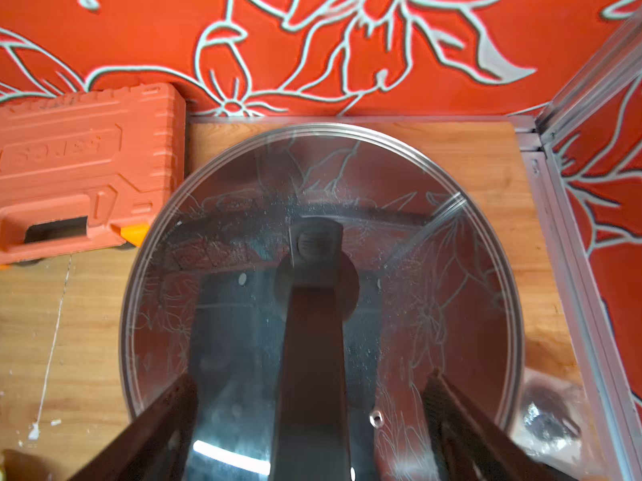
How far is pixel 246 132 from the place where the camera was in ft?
1.239

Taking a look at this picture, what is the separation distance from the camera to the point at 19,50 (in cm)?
31.9

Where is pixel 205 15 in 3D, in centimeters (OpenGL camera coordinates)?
(-12.7, 23.1, -28.6)

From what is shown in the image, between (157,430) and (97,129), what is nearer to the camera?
(157,430)

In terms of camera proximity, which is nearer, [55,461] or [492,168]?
[55,461]

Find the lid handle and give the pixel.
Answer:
(310, 333)

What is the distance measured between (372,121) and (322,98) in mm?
81

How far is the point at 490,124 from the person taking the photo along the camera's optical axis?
0.374 meters

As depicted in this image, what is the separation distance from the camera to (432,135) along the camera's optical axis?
14.61 inches

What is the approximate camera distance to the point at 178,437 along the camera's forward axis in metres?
0.081

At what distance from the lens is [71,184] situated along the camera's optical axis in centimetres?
28.9

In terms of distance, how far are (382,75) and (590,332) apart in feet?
1.279

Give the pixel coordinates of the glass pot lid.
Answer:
[415,271]

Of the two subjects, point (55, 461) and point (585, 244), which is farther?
point (585, 244)

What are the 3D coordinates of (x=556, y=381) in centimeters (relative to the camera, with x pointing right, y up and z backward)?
(20.2, -11.3, -24.1)

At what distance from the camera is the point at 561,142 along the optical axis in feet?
1.304

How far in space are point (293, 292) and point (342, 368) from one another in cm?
5.0

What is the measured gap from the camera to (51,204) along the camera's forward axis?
0.284 meters

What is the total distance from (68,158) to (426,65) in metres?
0.441
